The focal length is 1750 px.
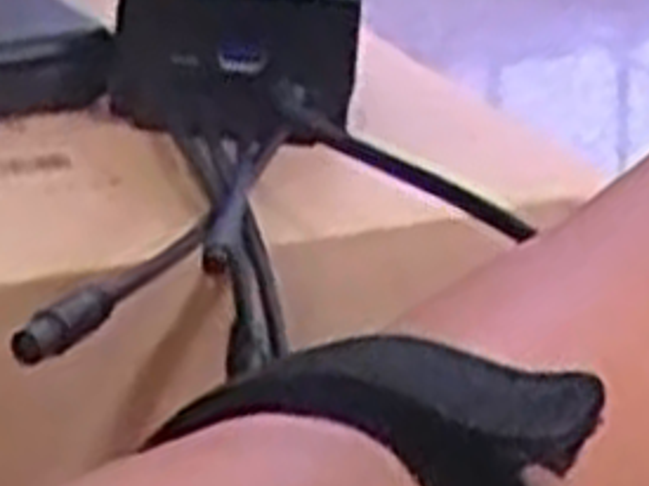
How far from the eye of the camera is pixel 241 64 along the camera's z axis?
520mm

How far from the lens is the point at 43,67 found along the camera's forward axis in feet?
1.713

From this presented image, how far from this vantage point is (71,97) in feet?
1.749

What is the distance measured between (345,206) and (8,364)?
11.3 cm

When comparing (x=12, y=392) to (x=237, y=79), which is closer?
(x=12, y=392)

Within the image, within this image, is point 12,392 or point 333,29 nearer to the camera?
point 12,392

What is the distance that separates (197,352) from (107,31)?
0.392 ft

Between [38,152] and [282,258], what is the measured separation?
0.084 meters

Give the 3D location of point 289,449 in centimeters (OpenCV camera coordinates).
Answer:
(-0.4, 2.2, 18.8)

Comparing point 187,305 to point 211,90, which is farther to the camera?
point 211,90

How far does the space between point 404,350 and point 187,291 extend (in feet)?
0.817

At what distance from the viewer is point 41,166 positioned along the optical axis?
0.503 m

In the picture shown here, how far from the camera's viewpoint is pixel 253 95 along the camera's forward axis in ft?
1.708

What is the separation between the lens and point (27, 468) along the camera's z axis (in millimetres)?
454

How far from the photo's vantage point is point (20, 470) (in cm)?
45.3

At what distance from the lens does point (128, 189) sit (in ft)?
1.628

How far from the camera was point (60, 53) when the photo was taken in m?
0.521

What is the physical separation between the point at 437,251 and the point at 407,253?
1.1 cm

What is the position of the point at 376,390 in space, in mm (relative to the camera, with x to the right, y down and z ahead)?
(6, 17, 204)

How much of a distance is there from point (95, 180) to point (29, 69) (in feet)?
0.156

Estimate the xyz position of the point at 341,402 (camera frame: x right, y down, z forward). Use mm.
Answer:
(2, 18, 200)
